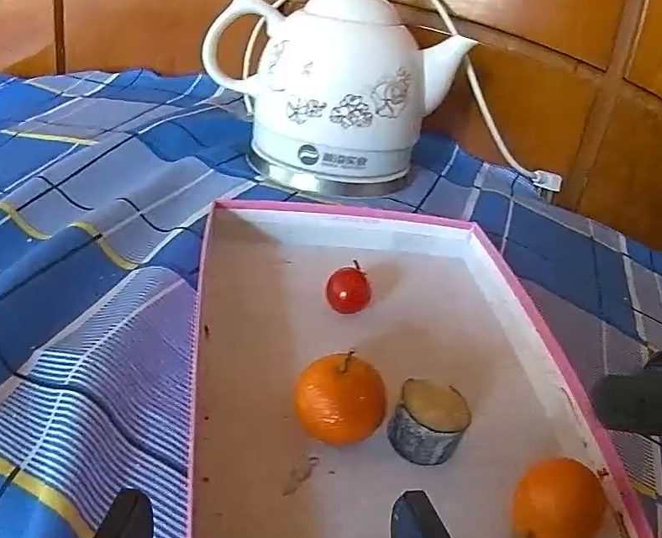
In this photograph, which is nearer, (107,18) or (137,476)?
(137,476)

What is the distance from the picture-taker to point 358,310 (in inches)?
11.37

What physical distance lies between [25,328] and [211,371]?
0.337ft

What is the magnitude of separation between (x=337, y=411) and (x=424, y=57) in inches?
13.33

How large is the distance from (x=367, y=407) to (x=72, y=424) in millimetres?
121

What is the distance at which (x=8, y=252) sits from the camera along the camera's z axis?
293 millimetres

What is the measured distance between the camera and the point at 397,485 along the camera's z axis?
20.3cm

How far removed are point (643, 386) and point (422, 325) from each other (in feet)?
0.530

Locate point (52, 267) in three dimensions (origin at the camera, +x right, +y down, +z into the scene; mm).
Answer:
(-158, -6, 265)

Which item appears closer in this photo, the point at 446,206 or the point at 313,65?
the point at 313,65

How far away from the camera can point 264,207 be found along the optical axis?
13.15 inches

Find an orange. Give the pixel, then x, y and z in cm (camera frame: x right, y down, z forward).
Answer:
(339,398), at (0.4, 5.0, 19.8)

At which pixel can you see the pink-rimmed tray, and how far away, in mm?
[539, 334], 273 mm

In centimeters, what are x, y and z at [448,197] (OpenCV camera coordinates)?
(10.9, -6.8, 47.3)

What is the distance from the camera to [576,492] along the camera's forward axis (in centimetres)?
17.1

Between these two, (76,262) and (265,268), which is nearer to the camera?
(76,262)

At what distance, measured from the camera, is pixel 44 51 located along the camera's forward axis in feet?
2.307

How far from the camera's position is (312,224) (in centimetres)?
34.3

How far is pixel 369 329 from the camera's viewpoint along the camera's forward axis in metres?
0.285
